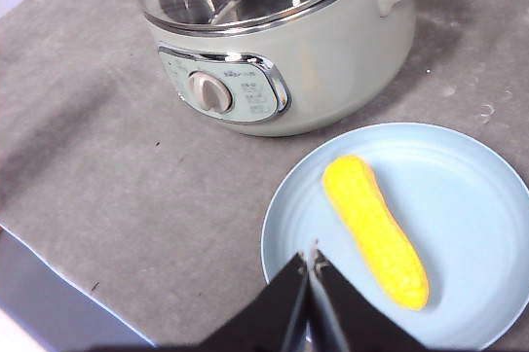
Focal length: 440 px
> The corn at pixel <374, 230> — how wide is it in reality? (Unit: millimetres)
approx. 35 mm
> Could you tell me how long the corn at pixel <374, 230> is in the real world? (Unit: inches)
approx. 5.1 in
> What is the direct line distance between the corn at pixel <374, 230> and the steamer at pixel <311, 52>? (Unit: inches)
approx. 5.6 in
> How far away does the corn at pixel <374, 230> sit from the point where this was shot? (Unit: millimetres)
approx. 322 mm
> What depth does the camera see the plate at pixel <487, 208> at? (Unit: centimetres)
approx. 33.7 cm
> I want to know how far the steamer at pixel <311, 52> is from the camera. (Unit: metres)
approx. 0.330 m
